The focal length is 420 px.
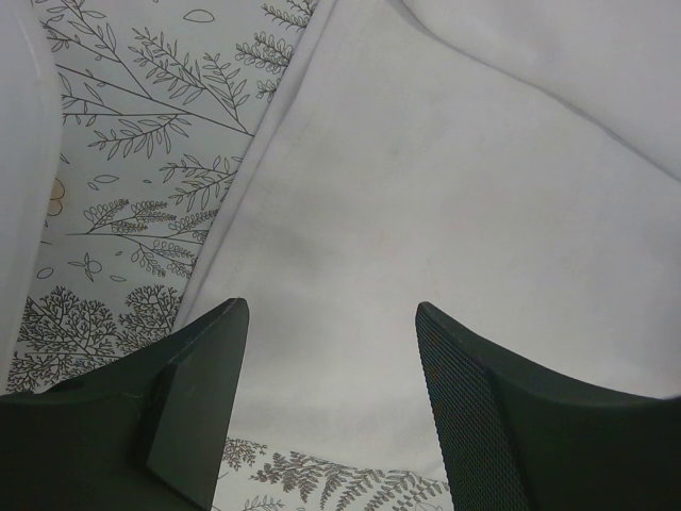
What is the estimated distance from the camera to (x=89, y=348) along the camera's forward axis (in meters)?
0.193

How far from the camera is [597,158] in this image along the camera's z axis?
22.1cm

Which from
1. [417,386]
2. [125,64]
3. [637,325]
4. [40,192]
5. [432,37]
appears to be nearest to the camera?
[40,192]

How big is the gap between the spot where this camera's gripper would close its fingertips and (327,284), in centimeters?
6.0

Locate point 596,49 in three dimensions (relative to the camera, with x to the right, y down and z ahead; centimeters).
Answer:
(13.0, -10.3, 20.3)

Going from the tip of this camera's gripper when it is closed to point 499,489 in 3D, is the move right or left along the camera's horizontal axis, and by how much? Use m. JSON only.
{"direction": "right", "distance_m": 0.032}

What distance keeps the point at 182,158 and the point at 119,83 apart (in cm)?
3.6

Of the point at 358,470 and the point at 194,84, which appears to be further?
the point at 358,470

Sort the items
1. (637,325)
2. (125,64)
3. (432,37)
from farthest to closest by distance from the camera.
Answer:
(637,325), (432,37), (125,64)

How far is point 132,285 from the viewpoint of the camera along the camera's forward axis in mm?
189

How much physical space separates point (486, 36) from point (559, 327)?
0.553ft

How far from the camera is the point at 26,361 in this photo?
0.617 ft

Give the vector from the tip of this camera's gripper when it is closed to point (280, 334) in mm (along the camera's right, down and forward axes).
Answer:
(-25, 20, 62)

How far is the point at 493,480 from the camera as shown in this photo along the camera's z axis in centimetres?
7.8

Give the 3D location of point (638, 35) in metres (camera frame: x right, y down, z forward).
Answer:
(0.153, -0.111, 0.206)

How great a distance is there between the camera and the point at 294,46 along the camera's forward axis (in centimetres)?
17.4

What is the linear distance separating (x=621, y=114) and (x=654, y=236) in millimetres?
80

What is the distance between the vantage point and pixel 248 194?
0.188 m

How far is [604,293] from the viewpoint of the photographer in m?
0.250

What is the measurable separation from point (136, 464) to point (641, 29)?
27.4 centimetres

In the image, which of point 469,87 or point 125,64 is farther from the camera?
point 469,87

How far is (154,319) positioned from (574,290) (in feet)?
0.758

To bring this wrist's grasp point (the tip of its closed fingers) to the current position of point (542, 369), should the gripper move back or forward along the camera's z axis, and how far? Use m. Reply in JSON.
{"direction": "back", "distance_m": 0.064}

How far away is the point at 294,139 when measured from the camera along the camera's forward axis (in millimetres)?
185

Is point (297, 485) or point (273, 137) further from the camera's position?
point (297, 485)

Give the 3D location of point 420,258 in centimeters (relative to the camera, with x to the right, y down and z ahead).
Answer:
(4.6, -0.1, 21.6)

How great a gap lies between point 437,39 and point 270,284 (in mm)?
136
